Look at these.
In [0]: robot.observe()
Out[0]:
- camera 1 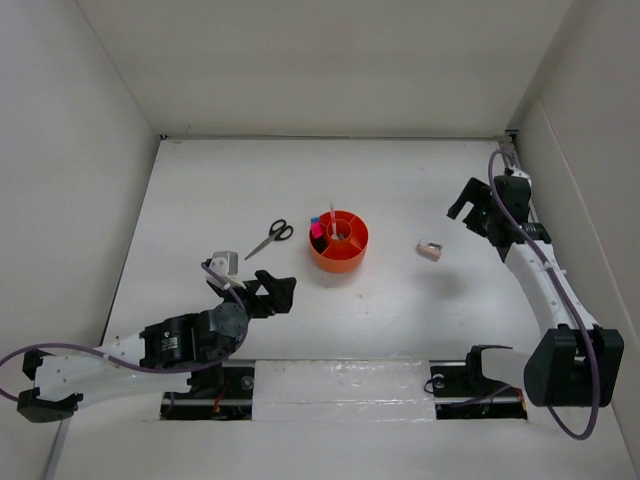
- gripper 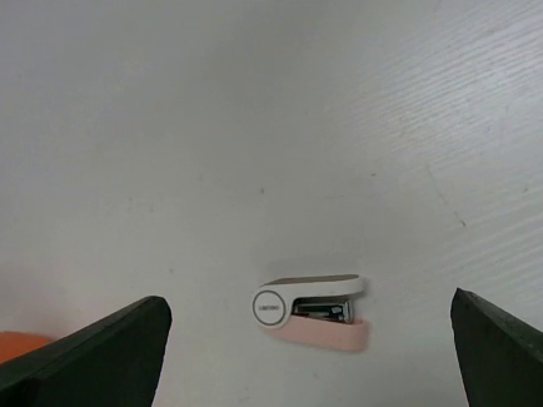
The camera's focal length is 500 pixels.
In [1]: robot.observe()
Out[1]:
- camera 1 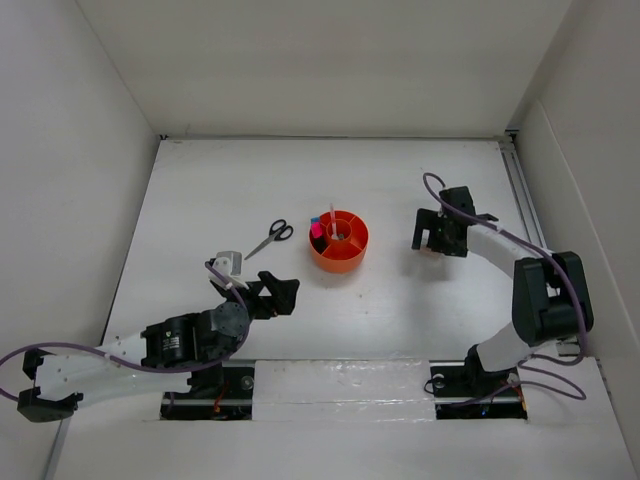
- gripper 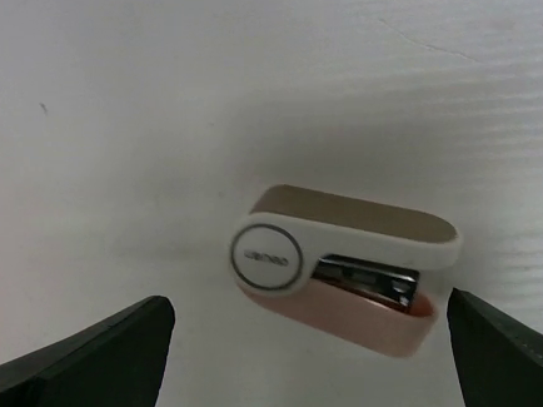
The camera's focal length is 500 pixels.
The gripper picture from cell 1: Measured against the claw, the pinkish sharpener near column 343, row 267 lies right.
